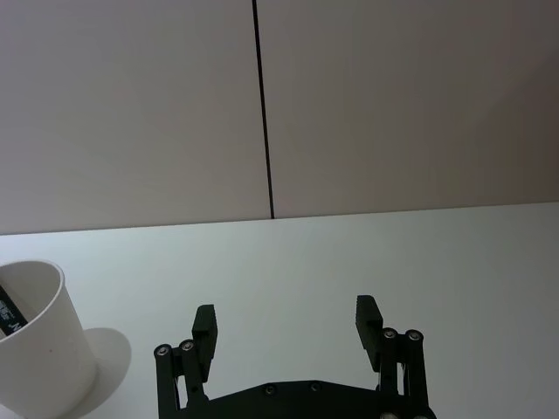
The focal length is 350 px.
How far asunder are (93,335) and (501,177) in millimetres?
532

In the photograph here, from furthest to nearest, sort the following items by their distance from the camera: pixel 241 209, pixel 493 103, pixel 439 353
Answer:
pixel 241 209 → pixel 493 103 → pixel 439 353

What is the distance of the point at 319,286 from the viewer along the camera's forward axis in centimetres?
39.3

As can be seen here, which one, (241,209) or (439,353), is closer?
(439,353)

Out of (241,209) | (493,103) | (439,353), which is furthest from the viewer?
(241,209)

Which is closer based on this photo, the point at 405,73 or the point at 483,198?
the point at 405,73

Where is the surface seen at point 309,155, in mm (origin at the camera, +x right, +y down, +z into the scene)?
(41, -69, 442)

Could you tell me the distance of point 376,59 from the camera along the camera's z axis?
372 millimetres

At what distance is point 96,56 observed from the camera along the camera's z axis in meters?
0.374

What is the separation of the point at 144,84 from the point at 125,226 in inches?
8.77

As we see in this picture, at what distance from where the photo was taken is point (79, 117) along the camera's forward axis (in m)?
0.416

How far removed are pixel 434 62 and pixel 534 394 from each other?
33.3 cm

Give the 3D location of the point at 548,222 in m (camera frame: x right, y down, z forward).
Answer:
(0.362, 0.017, 0.457)

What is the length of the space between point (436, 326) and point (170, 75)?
391mm

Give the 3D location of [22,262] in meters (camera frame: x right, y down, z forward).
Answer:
(-0.204, 0.042, 0.271)

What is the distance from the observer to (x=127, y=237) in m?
0.481

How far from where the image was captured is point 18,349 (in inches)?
9.17

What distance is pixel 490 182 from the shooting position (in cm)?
46.5

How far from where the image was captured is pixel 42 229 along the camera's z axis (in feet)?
1.703

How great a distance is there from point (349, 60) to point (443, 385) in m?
0.332

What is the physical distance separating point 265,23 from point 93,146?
26.5 centimetres

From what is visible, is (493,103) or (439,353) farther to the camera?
(493,103)

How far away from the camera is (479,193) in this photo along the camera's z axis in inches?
18.72
